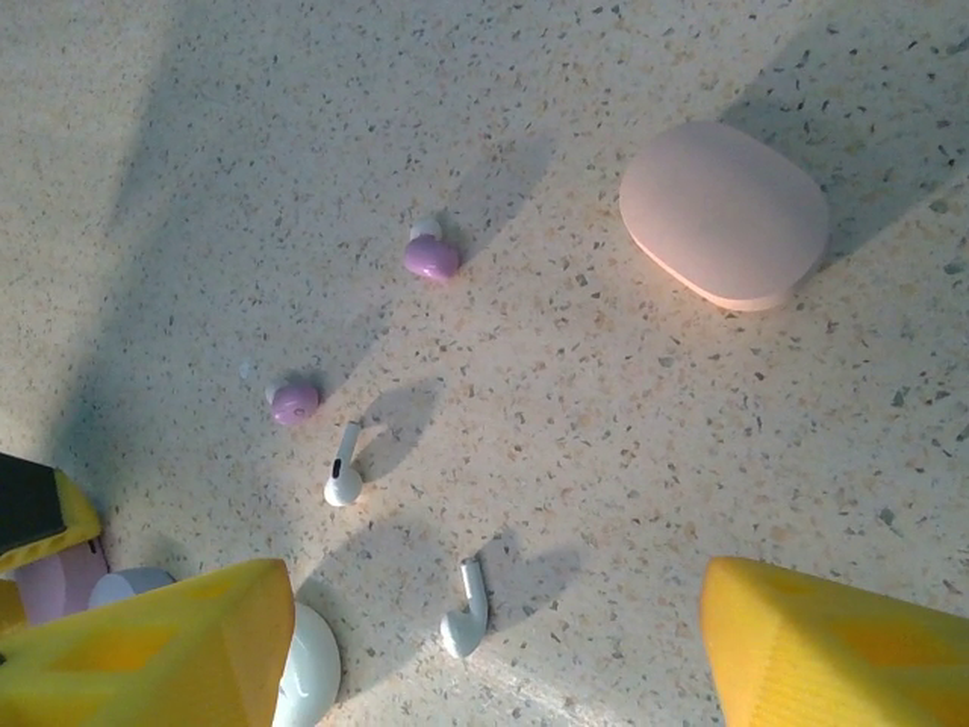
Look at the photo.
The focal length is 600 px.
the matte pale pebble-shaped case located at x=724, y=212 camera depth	159 mm
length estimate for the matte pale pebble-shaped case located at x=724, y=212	58 mm
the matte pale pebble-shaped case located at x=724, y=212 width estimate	41 mm
